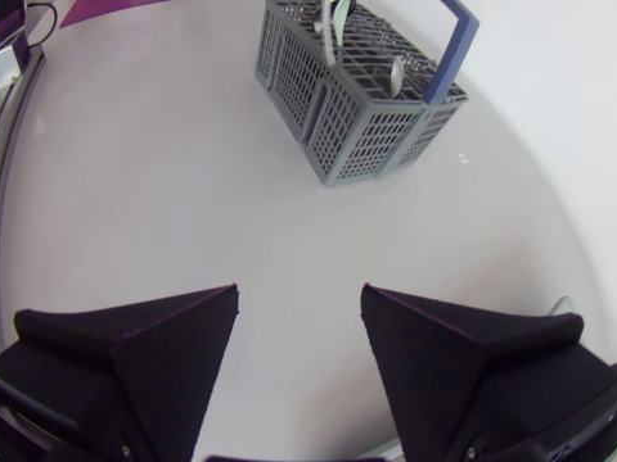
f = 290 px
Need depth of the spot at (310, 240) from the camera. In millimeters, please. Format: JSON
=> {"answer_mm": 268}
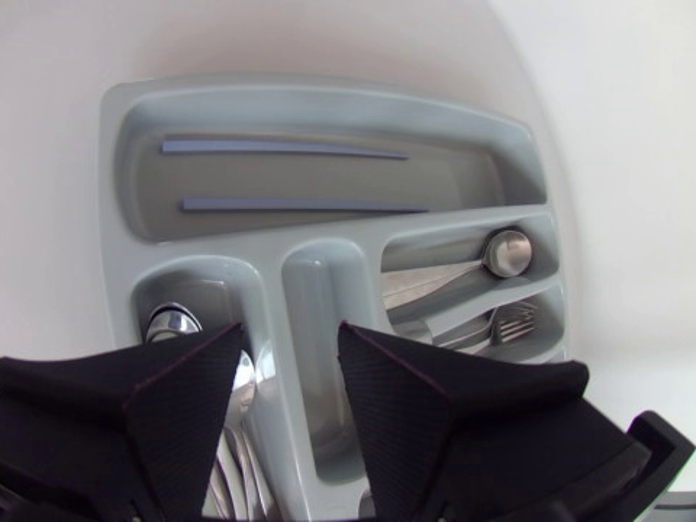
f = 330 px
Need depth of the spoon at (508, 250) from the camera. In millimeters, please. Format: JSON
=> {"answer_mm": 281}
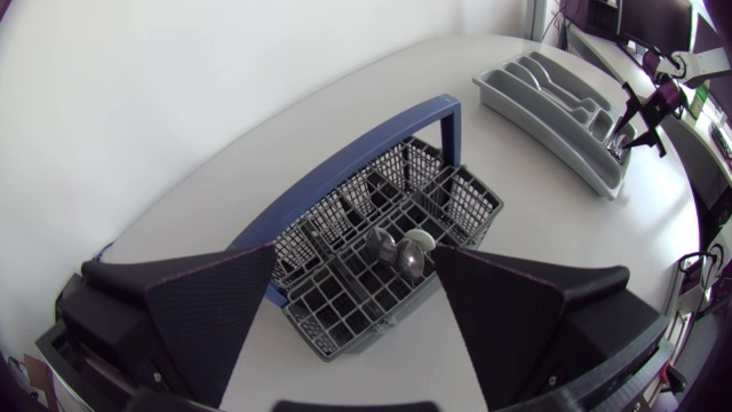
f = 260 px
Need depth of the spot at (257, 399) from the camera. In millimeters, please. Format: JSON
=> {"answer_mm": 241}
